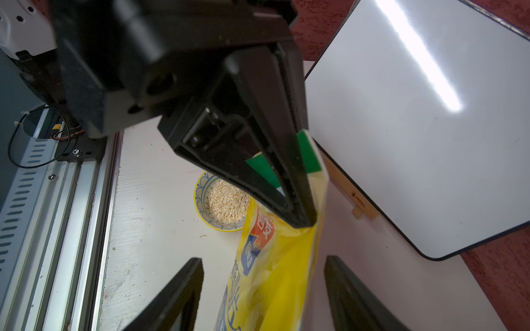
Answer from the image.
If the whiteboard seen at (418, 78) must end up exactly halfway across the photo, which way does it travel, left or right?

left

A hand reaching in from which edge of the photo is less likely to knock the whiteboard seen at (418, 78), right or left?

left

